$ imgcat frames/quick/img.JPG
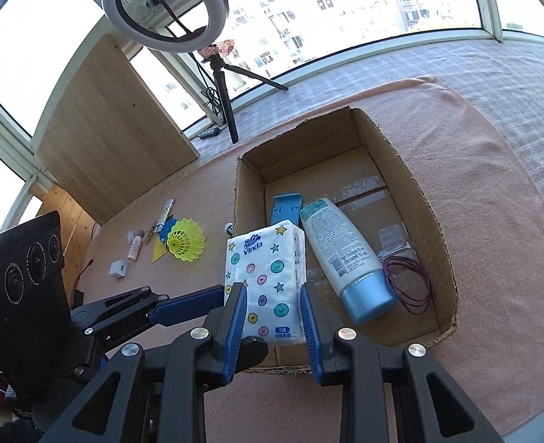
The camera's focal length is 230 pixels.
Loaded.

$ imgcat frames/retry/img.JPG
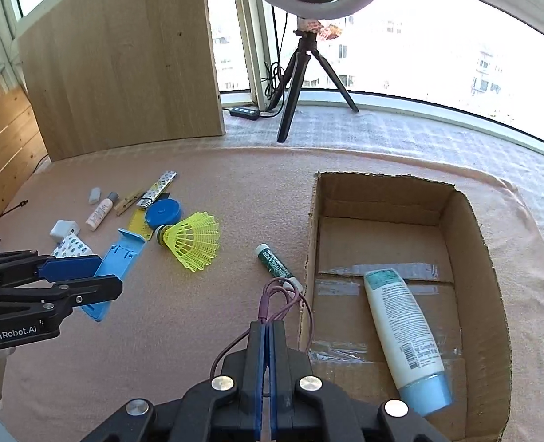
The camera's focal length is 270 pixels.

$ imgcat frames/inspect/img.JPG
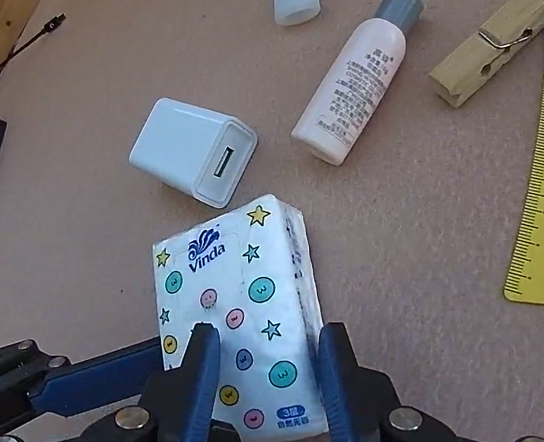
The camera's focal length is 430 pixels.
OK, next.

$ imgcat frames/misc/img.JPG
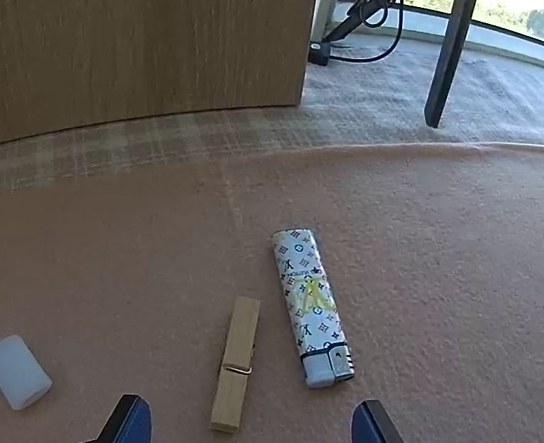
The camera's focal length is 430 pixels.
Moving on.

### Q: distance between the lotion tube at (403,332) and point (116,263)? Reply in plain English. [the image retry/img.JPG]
237 mm

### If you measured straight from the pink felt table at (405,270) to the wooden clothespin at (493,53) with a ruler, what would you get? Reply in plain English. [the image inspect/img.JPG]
Somewhere around 77 mm.

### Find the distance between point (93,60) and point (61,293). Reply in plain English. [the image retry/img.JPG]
Just about 532 mm.

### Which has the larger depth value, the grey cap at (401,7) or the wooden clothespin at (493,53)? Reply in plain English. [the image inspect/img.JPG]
That would be the grey cap.

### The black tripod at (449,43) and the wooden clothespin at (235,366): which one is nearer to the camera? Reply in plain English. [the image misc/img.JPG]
I'd say the wooden clothespin.

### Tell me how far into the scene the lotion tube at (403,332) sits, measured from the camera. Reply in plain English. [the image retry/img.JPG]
Close to 188 mm.

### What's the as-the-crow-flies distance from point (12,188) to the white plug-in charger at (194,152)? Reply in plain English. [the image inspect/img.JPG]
It's about 238 mm.

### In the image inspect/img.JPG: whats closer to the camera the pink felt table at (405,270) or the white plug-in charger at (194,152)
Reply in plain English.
It looks like the pink felt table is nearer.

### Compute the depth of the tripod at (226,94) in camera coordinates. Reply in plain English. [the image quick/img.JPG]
That's 425 mm.

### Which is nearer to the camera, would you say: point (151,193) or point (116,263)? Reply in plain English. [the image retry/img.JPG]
Point (116,263) is nearer.

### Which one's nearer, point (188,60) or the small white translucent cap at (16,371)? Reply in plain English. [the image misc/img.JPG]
Looks like the small white translucent cap at (16,371).

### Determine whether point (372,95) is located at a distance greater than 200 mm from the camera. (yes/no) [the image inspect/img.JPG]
no

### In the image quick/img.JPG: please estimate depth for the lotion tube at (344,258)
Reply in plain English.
Estimated at 188 mm.

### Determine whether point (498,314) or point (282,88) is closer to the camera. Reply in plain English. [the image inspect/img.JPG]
I'd say point (498,314).

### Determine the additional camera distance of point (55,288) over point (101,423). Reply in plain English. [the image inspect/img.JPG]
Point (55,288) is farther by 160 mm.

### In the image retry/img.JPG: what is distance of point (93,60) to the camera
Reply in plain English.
406 mm, roughly.

